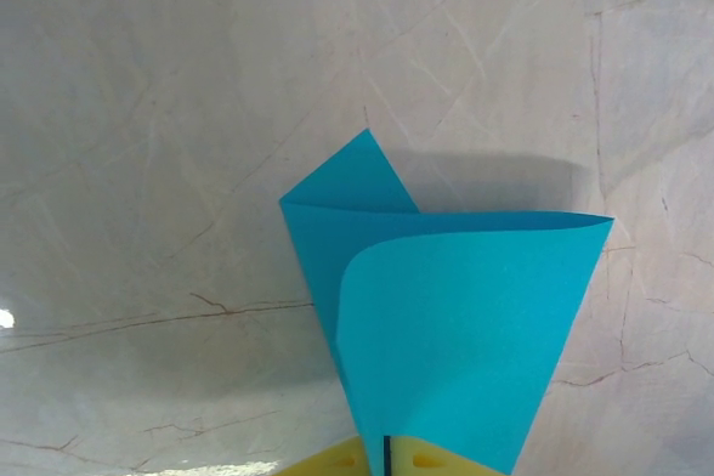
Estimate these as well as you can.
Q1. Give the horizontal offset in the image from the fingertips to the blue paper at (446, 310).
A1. Roughly 1.4 cm right for the blue paper at (446, 310).

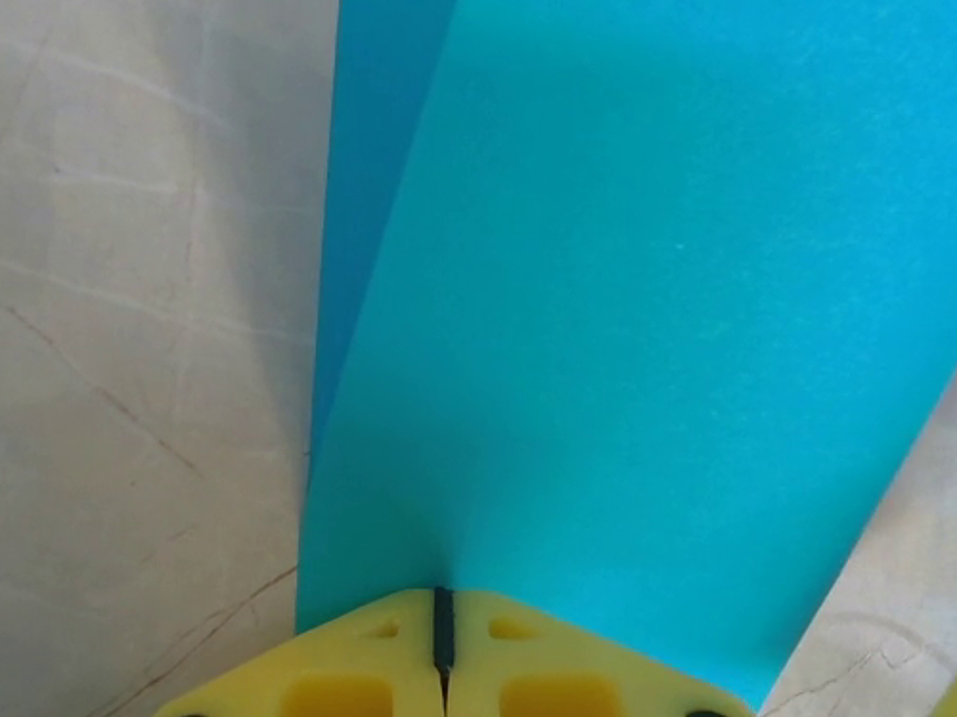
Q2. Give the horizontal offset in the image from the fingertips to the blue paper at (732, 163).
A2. Roughly 3.3 cm right for the blue paper at (732, 163).

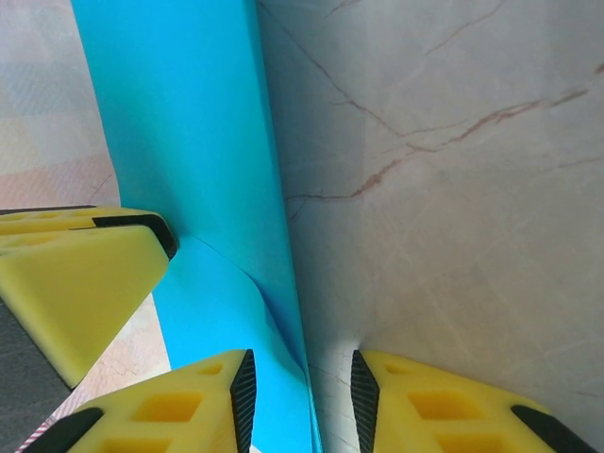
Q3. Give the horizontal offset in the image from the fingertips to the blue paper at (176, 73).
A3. Roughly 3.2 cm left for the blue paper at (176, 73).

